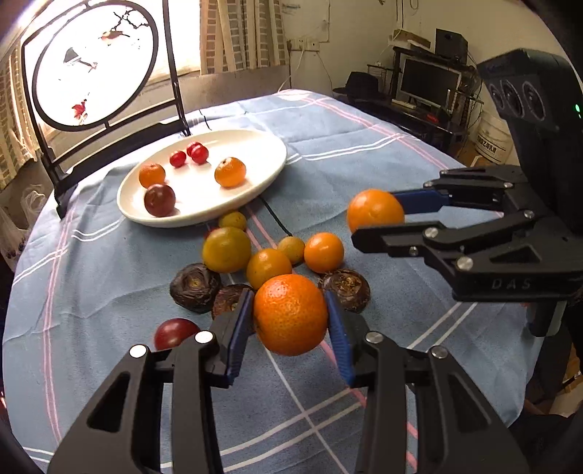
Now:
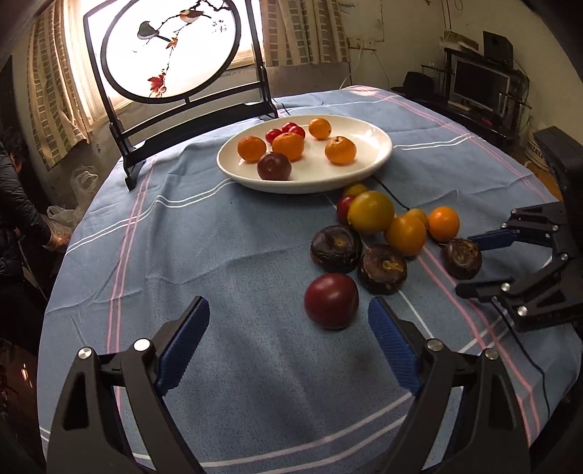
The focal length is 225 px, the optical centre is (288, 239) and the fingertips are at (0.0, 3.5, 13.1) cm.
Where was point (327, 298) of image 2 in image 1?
[168, 343]
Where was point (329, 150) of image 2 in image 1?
[217, 173]
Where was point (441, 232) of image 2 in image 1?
[316, 264]
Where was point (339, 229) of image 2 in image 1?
[197, 268]
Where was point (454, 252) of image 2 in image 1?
[330, 287]
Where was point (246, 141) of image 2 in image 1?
[144, 170]
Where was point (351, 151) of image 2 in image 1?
[240, 172]
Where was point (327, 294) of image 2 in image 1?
[164, 341]
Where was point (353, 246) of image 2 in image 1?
[207, 287]
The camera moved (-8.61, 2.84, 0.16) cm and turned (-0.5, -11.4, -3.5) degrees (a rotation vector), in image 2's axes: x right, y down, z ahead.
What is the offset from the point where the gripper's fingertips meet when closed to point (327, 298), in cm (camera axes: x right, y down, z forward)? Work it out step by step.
Same point in image 1: (168, 343)
Lens distortion: too large to triangulate
Depth by eye: about 13.6 cm
Right of the camera: about 2.5 cm
Down from the camera: about 3.7 cm
From the fingertips = (right, down, depth) - fingertips = (2.5, 3.7, 13.6) - (0.0, 3.5, 13.1) = (2.5, 0.2, 0.5) cm
Between the fingers? maybe
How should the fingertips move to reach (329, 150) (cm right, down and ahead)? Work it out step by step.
Same point in image 1: (217, 173)
Lens distortion: too large to triangulate
Depth by eye: about 27.7 cm
Right of the camera: about 5.5 cm
Down from the camera: about -11.9 cm
From the fingertips = (right, down, depth) - fingertips = (5.5, -11.9, 27.7) - (0.0, 3.5, 13.1) = (5.5, -15.4, 14.6) cm
Between the fingers? no
